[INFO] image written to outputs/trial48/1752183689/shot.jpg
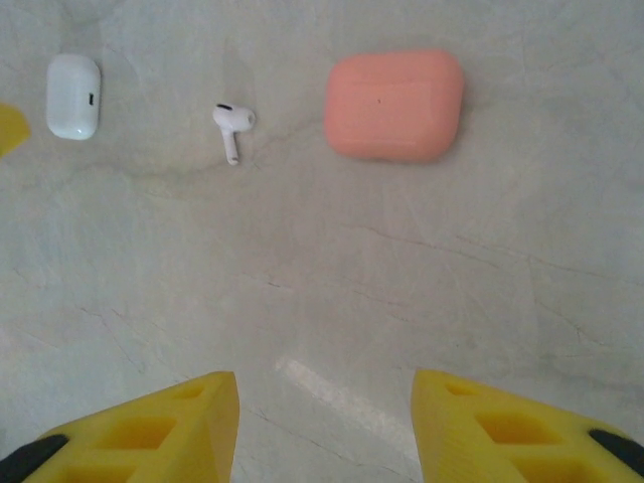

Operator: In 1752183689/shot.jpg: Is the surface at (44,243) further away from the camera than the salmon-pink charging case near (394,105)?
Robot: Yes.
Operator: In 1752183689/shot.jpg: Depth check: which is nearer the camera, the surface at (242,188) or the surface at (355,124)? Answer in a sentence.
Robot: Of the surface at (242,188) and the surface at (355,124), the one in front from the camera's view is the surface at (355,124).
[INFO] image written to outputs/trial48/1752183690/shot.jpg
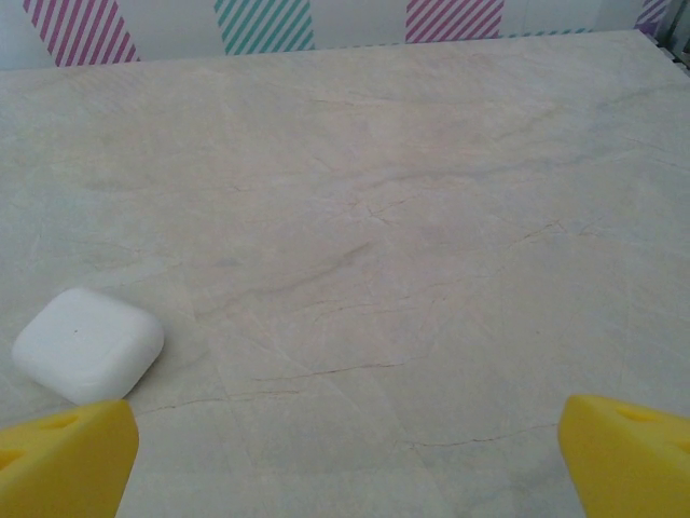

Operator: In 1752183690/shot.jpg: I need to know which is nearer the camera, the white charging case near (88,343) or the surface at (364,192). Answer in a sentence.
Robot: Between the white charging case near (88,343) and the surface at (364,192), the one that comes first in depth is the white charging case near (88,343).
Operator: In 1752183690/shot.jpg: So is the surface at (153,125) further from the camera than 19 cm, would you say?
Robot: Yes.
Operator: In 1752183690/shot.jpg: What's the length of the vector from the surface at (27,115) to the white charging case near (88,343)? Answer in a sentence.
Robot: In the real scene, the surface at (27,115) and the white charging case near (88,343) are separated by 28.1 cm, point to point.
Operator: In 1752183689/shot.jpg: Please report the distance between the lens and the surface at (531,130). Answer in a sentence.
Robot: The range from the camera to the surface at (531,130) is 15.5 cm.
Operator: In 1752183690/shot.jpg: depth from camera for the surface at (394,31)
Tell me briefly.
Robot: The surface at (394,31) is at a depth of 40.0 cm.
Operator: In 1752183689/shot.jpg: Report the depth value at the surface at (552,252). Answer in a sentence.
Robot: By my estimate, the surface at (552,252) is 15.4 cm from the camera.
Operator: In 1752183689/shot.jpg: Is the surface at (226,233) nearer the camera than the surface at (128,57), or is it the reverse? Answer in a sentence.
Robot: Of the surface at (226,233) and the surface at (128,57), the lower depth value goes to the surface at (226,233).
